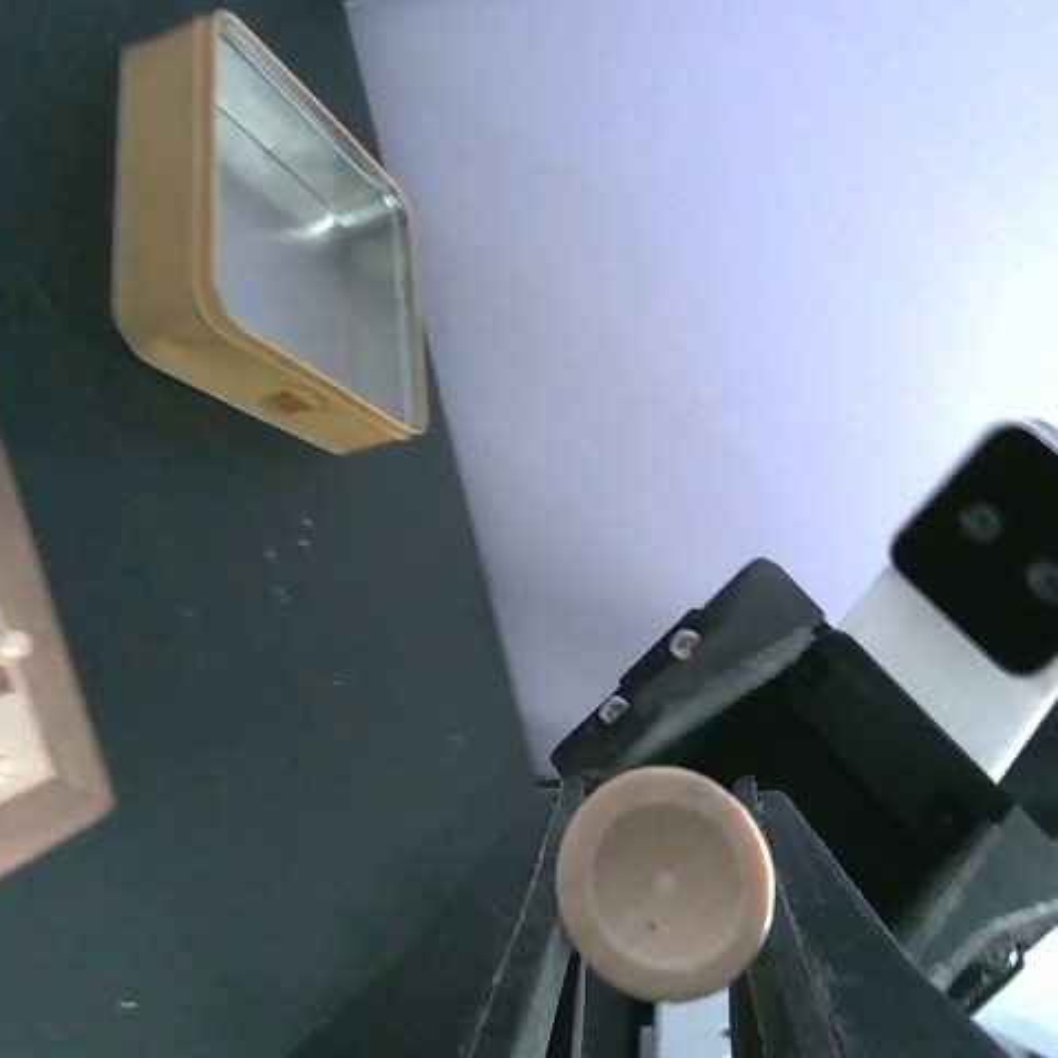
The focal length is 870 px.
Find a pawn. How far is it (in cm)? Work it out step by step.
Pixel: (663, 858)
Opposite edges: (665, 767), (665, 1001)
Span in the image = 1001 - 767 = 234 px
Actual span ≈ 2.0 cm
Distance = focal length * actual span / span in the image = 870 * 2.0 / 234 = 7.4 cm
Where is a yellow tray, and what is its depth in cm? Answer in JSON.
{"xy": [266, 268], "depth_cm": 51.6}
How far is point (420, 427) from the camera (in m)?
0.55
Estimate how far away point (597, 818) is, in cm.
7.9
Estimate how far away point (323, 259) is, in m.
0.58
